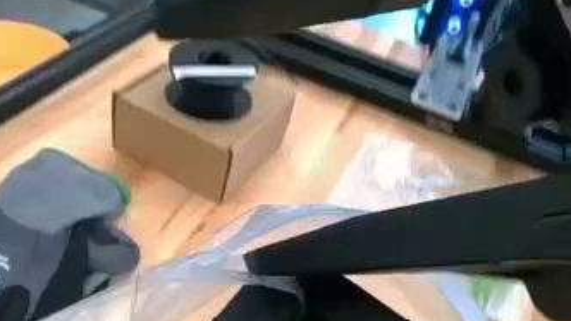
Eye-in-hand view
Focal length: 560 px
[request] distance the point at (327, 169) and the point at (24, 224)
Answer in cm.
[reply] I get 25 cm.
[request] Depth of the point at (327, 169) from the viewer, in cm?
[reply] The point at (327, 169) sits about 48 cm away.
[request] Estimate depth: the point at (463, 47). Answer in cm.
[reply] 53 cm, roughly.
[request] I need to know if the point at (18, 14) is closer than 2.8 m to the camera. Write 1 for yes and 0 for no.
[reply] 1
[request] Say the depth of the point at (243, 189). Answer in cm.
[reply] That's 43 cm.
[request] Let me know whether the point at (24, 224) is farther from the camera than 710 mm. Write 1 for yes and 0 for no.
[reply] 0
